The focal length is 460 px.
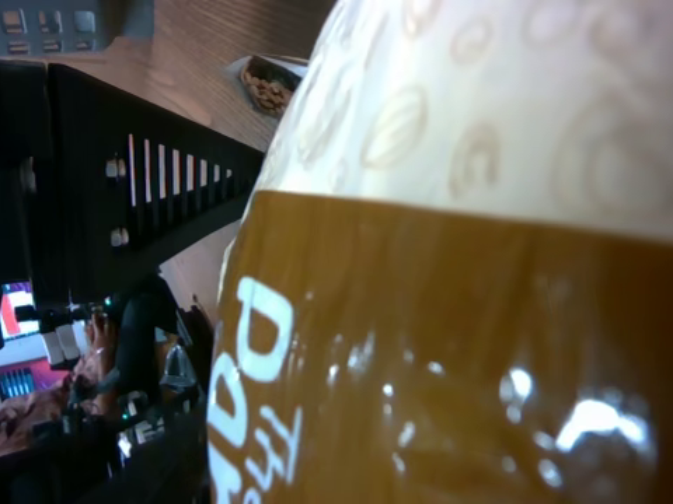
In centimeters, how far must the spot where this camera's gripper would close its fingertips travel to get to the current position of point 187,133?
10.6

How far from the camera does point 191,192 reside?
15.9 centimetres

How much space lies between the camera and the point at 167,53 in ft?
1.25

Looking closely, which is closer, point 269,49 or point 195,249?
point 269,49

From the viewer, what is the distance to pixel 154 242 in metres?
0.15

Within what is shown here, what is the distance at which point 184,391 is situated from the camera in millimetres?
403

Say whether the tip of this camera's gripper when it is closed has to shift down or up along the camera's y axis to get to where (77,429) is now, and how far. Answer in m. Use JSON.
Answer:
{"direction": "down", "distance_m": 0.088}

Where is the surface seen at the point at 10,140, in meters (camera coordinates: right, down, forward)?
(-0.072, -0.025, 0.104)

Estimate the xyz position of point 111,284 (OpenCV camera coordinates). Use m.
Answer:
(-0.069, 0.010, 0.144)

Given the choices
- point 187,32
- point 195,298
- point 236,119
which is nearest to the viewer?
point 236,119

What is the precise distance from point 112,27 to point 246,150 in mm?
304

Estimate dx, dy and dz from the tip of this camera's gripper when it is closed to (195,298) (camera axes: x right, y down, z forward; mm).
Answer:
(-147, 13, 373)

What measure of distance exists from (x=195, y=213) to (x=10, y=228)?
0.06 metres

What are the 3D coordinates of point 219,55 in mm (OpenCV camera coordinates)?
(-71, -120, 279)

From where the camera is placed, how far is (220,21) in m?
0.27

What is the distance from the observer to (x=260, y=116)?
24.6 cm

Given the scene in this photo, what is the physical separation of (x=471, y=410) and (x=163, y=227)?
12.6 cm

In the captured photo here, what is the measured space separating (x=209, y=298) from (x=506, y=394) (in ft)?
1.28

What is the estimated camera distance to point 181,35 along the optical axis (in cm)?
33.8

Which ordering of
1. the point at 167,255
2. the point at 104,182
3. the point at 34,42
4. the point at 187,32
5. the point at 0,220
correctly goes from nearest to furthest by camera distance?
the point at 0,220
the point at 104,182
the point at 167,255
the point at 187,32
the point at 34,42

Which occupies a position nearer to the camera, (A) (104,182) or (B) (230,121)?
(A) (104,182)

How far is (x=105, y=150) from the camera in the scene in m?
0.13

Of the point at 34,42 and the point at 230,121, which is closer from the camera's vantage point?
the point at 230,121

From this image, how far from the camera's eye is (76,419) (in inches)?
13.01

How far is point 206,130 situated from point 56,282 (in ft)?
0.21

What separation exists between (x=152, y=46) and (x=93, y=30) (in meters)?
0.05
